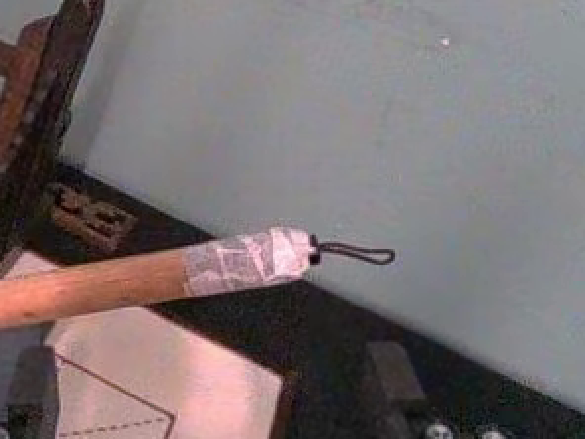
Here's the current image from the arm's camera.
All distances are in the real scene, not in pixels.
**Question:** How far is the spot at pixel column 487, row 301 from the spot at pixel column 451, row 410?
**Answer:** Approximately 6.7 centimeters

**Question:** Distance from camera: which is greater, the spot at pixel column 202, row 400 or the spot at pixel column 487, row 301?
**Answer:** The spot at pixel column 487, row 301

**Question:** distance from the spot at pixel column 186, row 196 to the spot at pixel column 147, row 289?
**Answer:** Approximately 25.0 centimeters

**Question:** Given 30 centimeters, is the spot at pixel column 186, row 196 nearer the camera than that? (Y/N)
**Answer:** N

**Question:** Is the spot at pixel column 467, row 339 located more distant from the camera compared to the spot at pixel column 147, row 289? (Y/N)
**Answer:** Y

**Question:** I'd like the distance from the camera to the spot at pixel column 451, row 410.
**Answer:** Approximately 42.3 centimeters

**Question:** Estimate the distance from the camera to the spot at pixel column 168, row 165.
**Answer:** Approximately 44.6 centimeters

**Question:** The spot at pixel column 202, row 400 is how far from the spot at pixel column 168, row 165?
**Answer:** Approximately 15.5 centimeters

